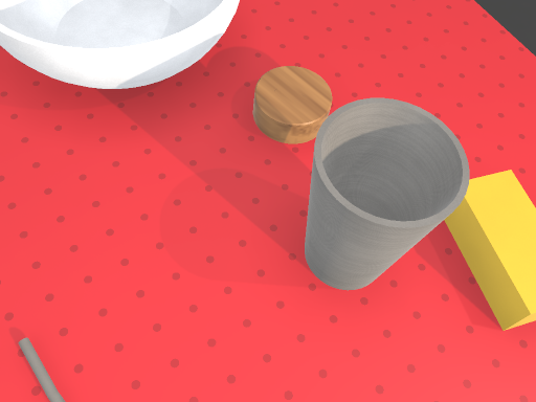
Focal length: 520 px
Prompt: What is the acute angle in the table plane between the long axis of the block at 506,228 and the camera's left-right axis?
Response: 73°

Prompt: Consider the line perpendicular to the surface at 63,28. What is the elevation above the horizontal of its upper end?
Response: 89°

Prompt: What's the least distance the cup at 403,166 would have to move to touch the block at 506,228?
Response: 4.3 centimeters

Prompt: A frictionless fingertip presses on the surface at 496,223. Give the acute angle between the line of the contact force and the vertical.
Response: 0°

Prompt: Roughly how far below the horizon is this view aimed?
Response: 59°

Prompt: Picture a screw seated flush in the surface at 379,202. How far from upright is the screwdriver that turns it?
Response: 84°

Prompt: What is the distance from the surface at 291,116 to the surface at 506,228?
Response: 14.2 centimeters

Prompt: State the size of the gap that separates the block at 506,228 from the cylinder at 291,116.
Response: 9.0 centimeters

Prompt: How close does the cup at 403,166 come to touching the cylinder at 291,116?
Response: 5.5 centimeters

